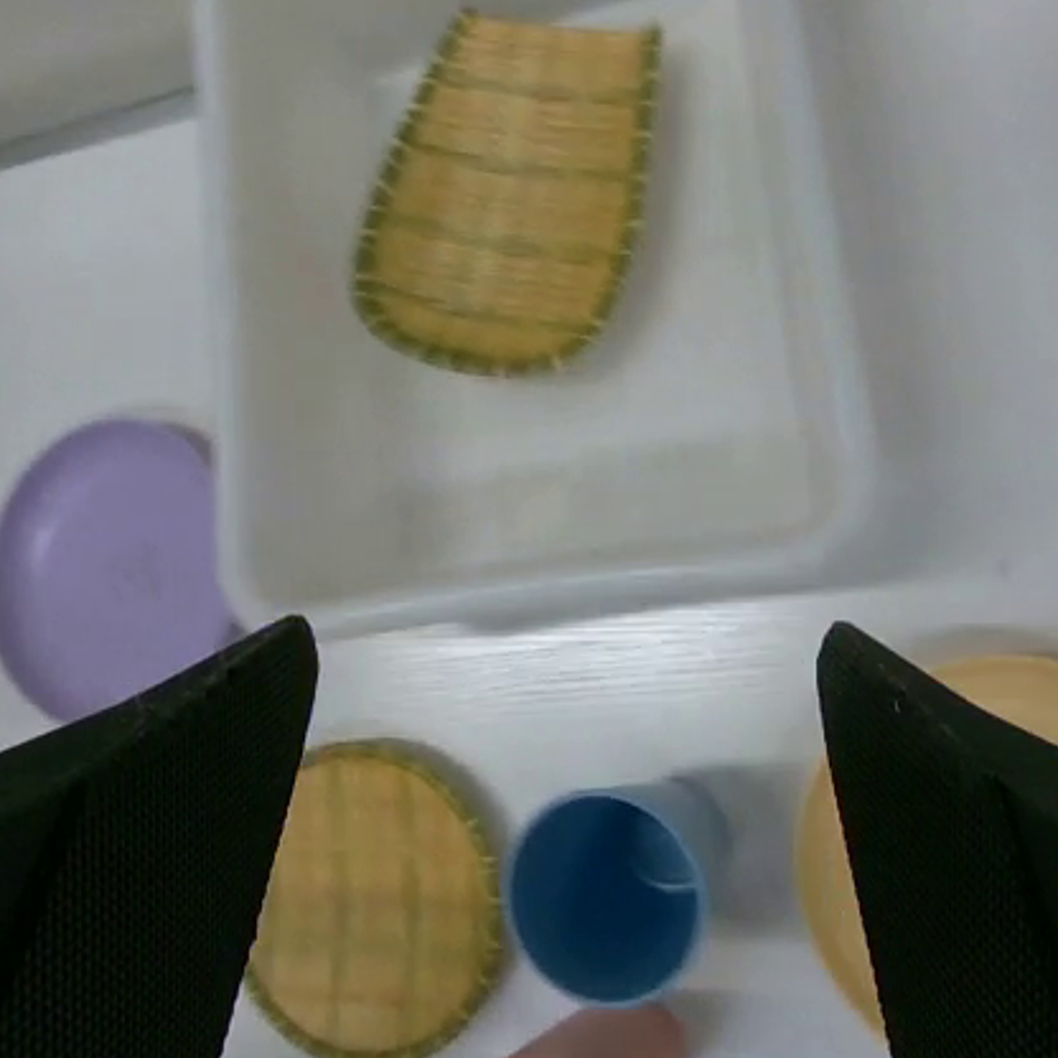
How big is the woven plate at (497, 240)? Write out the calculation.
True span ≈ 20.6 cm
Edges: (480, 373), (525, 23)
Apparent span = √((525 − 480)² + (373 − 23)²) = 353 px
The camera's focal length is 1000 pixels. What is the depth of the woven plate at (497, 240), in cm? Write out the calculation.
Distance from the camera = focal length × true span / apparent span = 1000 × 20.6 / 353 = 58.4 cm
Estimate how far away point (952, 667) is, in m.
0.486
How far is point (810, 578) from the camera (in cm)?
52.2
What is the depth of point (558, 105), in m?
0.567
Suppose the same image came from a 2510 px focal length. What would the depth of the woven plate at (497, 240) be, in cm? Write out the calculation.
Distance from the camera = focal length × true span / apparent span = 2510 × 20.6 / 353 = 146.5 cm
